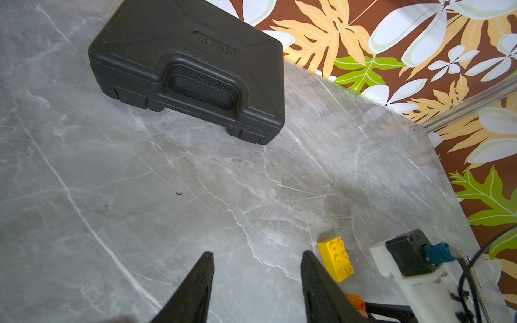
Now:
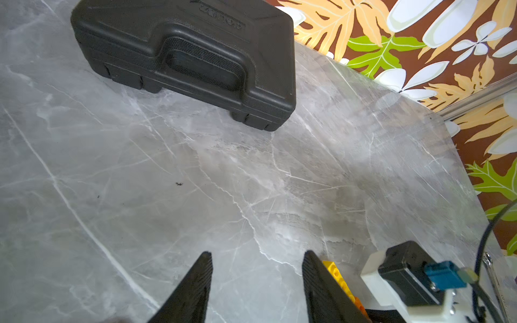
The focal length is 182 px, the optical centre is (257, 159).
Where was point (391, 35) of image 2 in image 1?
[373, 55]
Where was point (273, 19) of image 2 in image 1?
[264, 45]
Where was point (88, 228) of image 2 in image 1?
[98, 234]
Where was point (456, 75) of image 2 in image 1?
[434, 91]
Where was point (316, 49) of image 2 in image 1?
[305, 68]
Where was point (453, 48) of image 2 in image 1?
[429, 68]
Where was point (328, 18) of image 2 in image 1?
[315, 40]
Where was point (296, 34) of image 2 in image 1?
[286, 55]
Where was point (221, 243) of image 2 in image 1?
[217, 248]
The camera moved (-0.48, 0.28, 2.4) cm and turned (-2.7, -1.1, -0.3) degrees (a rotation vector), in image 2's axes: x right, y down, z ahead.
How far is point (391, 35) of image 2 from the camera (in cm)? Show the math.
Same point in image 1: (373, 55)
Lens distortion: small, but non-square pixels can throw off triangulation
Estimated depth ≈ 42.2 cm
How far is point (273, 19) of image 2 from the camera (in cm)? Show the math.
Same point in image 1: (264, 45)
Lens distortion: small, but non-square pixels can throw off triangulation
Estimated depth ≈ 27.0 cm
